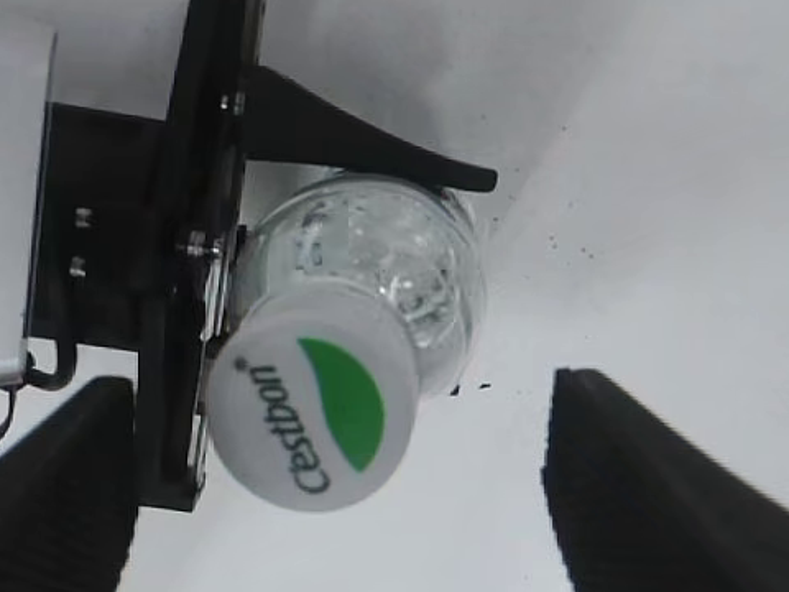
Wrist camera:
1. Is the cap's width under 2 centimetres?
No
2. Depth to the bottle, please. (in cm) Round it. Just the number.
13
